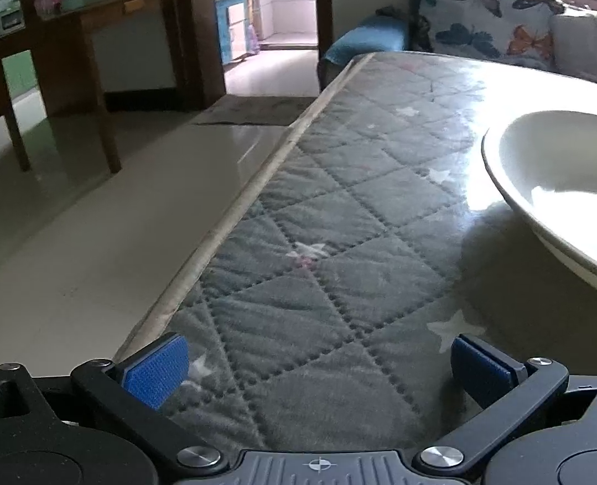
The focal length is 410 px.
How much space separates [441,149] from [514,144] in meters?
0.073

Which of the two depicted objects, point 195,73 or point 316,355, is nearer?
point 316,355

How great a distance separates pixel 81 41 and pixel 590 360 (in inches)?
72.15

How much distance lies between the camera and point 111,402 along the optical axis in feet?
0.251

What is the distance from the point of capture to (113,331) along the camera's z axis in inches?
41.95

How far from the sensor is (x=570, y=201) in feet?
0.748

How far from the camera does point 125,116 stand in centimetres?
237.0

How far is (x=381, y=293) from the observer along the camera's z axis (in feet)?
0.618

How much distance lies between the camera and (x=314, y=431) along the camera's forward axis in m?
0.137

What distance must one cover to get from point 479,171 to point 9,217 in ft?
6.553

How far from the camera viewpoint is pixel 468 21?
1.343 m

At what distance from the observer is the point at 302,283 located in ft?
0.646

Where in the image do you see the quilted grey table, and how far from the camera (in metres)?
(333, 229), 0.230 metres

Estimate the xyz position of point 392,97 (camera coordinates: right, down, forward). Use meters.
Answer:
(0.095, -0.149, 0.398)

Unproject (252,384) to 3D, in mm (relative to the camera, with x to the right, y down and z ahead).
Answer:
(-19, 55, 155)

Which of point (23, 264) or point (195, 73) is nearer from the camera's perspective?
point (23, 264)

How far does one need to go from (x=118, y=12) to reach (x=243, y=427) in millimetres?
1942
